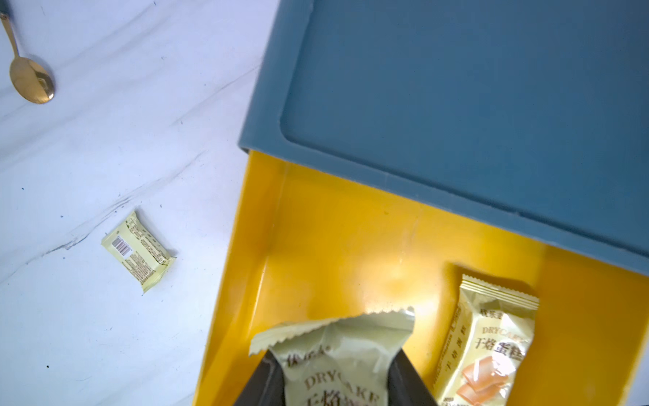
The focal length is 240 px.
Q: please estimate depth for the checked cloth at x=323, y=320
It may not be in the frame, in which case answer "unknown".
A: unknown
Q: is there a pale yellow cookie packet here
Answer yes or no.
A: Yes.
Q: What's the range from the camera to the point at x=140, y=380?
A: It's 29.5 cm away.
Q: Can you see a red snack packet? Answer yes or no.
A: No.
